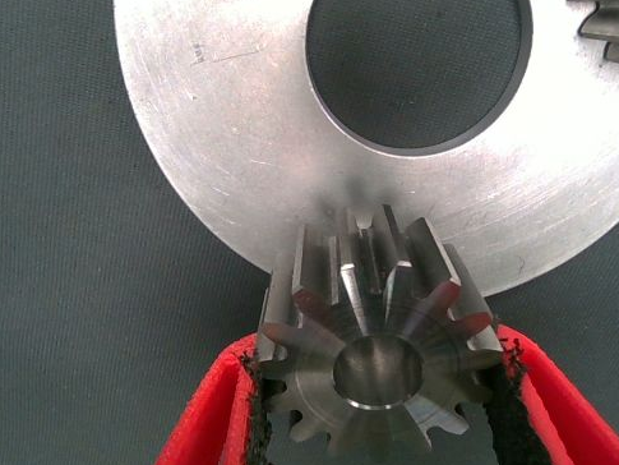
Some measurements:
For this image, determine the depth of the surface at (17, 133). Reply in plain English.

In this image, the depth of the surface at (17, 133) is roughly 5.1 inches.

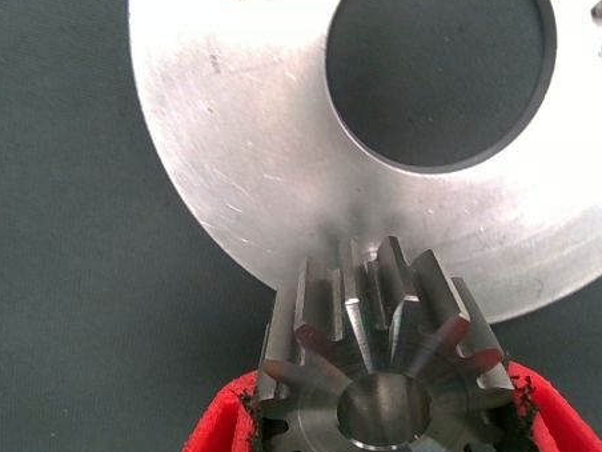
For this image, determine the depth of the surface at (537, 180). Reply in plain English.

In this image, the depth of the surface at (537, 180) is roughly 4.7 inches.

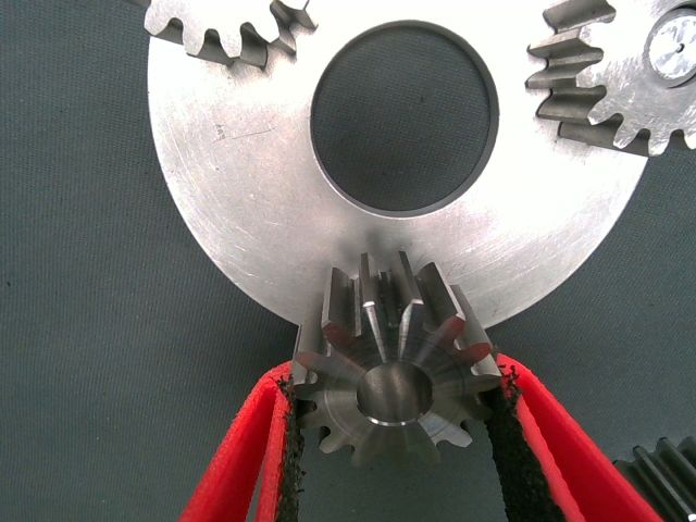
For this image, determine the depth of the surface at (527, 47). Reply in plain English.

In this image, the depth of the surface at (527, 47) is roughly 4.0 inches.

